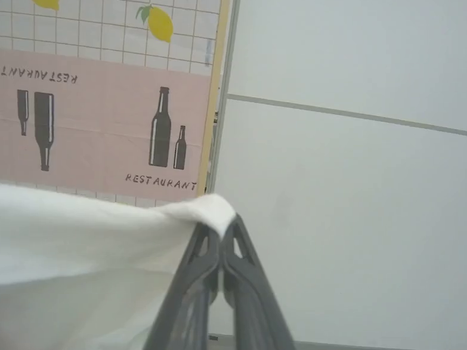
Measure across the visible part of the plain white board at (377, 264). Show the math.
True size ≈ 58.5 cm
Edges: (365, 346), (400, 125)
Size in pixels = √((400 − 365)² + (346 − 125)²) = 224 px
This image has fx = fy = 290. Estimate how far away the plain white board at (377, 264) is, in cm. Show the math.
Depth = focal length × true size / size in pixels = 290 × 58.5 / 224 = 75.7 cm
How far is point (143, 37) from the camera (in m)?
0.57
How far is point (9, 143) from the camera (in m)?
0.63
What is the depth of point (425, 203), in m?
0.71
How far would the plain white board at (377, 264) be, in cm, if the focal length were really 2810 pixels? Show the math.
Depth = focal length × true size / size in pixels = 2810 × 58.5 / 224 = 733.9 cm
